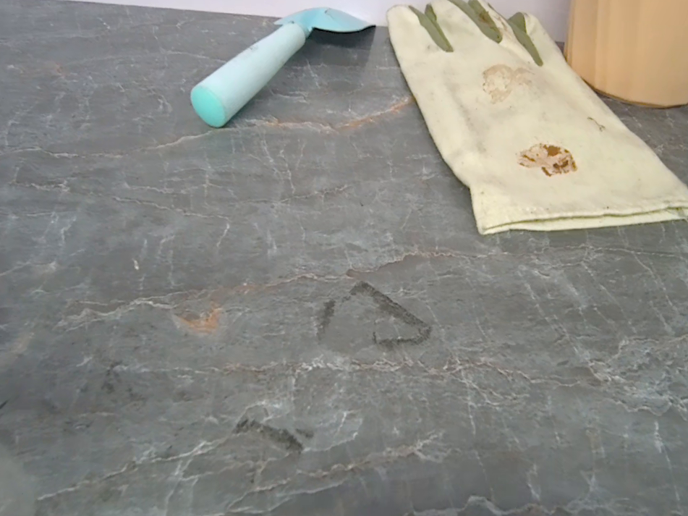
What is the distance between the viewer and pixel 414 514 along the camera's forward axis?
162mm

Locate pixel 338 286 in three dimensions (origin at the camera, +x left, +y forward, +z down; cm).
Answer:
(0.1, 23.1, 1.3)

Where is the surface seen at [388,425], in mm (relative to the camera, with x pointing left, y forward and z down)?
(-18, 183, 60)

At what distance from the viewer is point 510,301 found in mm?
225

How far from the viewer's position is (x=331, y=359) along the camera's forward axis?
20.4 cm

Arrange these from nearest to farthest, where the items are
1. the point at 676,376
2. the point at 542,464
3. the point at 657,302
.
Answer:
the point at 542,464 < the point at 676,376 < the point at 657,302

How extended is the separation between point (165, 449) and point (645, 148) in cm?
30.6

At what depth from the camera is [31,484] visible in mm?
169

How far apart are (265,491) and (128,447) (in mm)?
53

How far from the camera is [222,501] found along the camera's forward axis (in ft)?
0.54

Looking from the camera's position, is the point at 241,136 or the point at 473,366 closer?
the point at 473,366

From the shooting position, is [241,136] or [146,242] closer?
[146,242]

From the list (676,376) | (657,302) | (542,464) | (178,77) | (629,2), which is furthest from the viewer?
(178,77)

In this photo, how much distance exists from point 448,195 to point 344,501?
6.61 inches

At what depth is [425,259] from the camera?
0.796ft

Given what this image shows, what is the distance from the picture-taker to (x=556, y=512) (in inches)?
6.36

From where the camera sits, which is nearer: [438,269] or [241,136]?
[438,269]

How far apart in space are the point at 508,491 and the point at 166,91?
31.7 cm

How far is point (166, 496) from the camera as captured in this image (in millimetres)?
167

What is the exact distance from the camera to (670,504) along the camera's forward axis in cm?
16.3

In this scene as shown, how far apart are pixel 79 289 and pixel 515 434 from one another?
19.9cm

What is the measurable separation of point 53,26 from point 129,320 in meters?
0.31

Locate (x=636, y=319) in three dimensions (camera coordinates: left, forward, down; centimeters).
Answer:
(-13.7, 21.8, 2.7)
